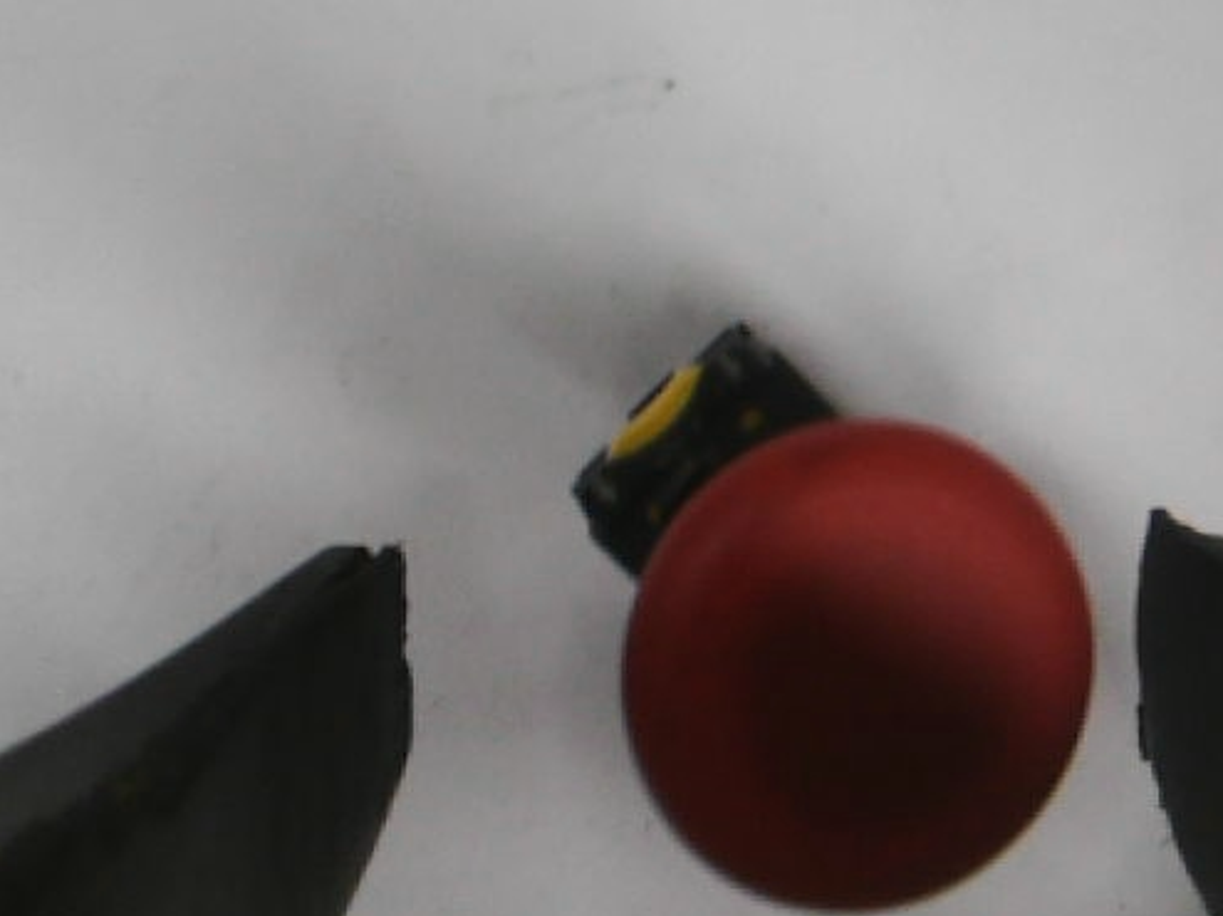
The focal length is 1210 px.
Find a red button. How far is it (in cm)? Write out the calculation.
Pixel: (860, 644)
Endpoints: (857, 422), (857, 907)
Apparent span = 907 - 422 = 485 px
Real span: about 3.8 cm
Distance = focal length * real span / apparent span = 1210 * 3.8 / 485 = 9.5 cm
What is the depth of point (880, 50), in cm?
16.9
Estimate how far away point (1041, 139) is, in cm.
17.4
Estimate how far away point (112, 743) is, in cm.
7.4
